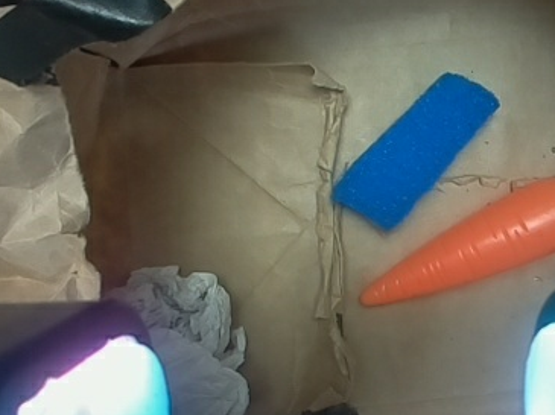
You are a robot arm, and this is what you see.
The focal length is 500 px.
Judging by eye, the blue sponge is 19.3 cm from the camera.
The true width of the blue sponge is 2.8 cm.
The longest visible dimension of the blue sponge is 7.0 cm.
